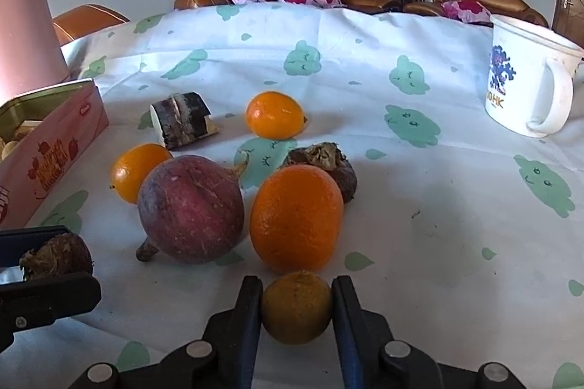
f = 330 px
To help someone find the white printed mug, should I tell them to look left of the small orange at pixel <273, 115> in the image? no
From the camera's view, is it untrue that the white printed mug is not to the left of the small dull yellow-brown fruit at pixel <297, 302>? no
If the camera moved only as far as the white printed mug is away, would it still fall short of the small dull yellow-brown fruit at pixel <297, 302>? no
